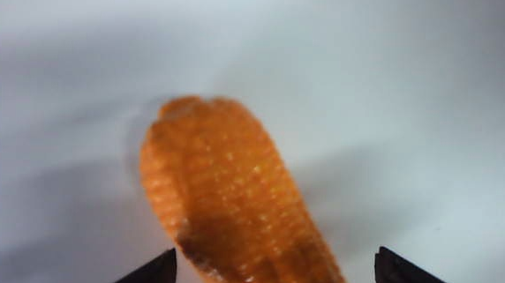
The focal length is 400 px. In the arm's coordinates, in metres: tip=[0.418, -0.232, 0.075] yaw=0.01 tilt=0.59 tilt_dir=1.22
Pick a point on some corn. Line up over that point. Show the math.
Corn: at (253, 252)
Where the gripper would land: (275, 262)
Offset right in the image ~ -0.007 m
Offset up in the image ~ 0.003 m
Image right, in the arm's axes = (cos(yaw), sin(yaw)) = (cos(0.01), sin(0.01)) = (1.000, 0.010)
Image up, in the arm's axes = (-sin(yaw), cos(yaw)) = (-0.010, 1.000)
Move = offset right * image right + offset up * image up = -0.007 * (1.000, 0.010) + 0.003 * (-0.010, 1.000) = (-0.007, 0.003) m
Goal = tip + move = (0.418, -0.232) + (-0.007, 0.003) = (0.411, -0.229) m
Distance to move = sqrt((-0.007)**2 + 0.003**2) = 0.008 m
Lined up before the move (within 0.02 m)? 0.008 < 0.02, so yes
